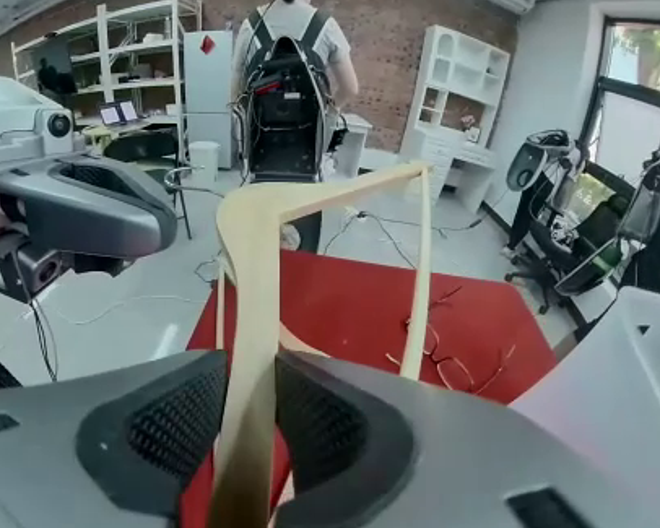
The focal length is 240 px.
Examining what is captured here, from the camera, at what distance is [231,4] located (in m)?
1.891

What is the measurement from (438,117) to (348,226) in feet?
6.560

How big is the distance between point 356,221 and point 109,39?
4.300 metres

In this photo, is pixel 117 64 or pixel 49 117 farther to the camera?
pixel 117 64

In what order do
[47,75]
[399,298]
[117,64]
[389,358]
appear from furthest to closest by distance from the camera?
[117,64] > [47,75] > [399,298] > [389,358]

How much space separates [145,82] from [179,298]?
2693 mm

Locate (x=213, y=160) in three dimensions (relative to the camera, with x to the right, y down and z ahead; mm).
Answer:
(-1233, -1147, 2333)

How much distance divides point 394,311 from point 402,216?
2488 millimetres

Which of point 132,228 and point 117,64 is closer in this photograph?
point 132,228

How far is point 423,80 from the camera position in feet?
8.495

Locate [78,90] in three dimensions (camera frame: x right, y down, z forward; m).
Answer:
(-3.170, -2.312, 1.626)

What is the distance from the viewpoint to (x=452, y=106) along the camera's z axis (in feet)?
9.581

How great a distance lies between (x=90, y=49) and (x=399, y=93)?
181.88 inches

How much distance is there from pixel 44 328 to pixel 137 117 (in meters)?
1.889

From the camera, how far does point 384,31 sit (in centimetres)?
237.1

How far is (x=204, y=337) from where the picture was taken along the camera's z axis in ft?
0.965

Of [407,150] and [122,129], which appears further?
[407,150]

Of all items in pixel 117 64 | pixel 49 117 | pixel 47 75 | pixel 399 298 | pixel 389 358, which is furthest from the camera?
pixel 117 64

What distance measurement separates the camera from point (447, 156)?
2.710m

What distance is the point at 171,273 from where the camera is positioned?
137.7 cm

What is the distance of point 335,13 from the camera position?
217.8cm

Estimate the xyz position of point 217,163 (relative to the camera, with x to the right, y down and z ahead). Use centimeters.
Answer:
(-123.6, -114.5, 242.6)

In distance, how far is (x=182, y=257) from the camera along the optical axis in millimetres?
1508
